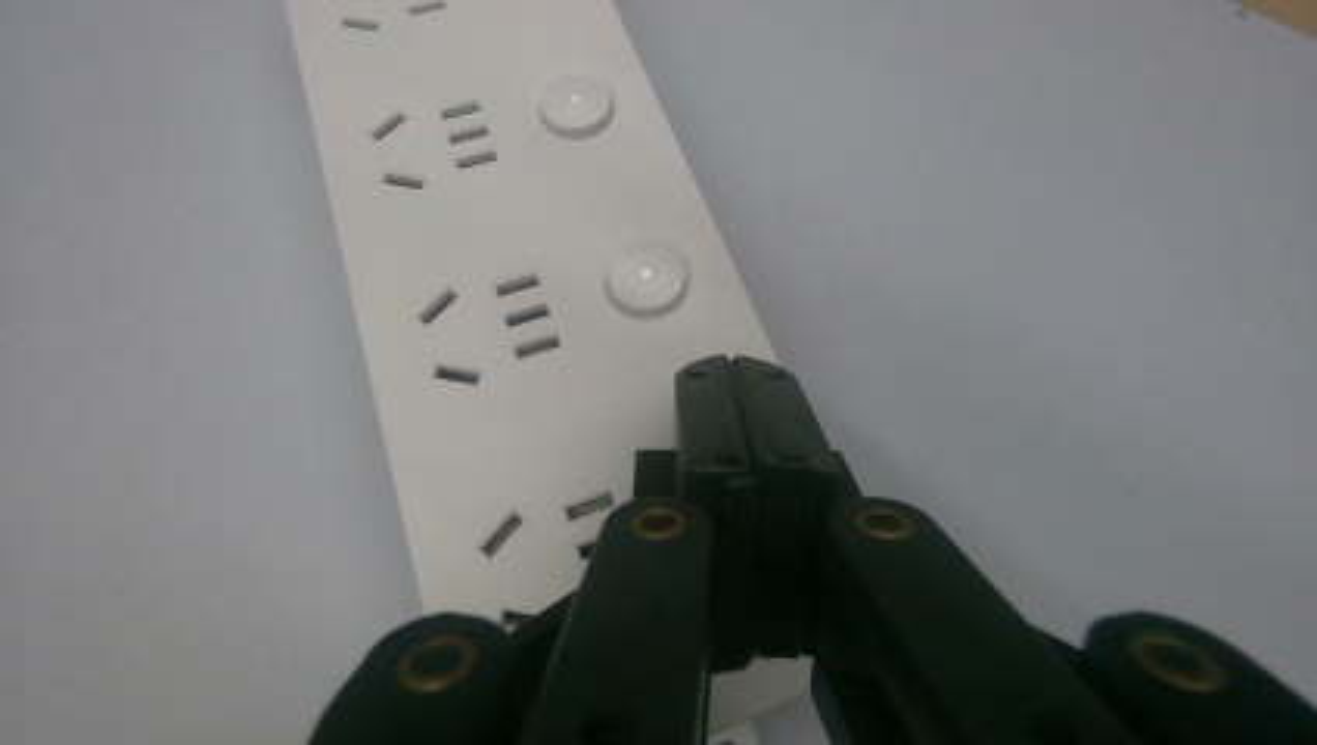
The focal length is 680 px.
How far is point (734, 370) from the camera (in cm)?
9.3
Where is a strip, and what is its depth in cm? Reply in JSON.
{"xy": [467, 234], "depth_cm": 12.3}
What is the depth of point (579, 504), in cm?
10.6
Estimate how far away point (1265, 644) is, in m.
0.133
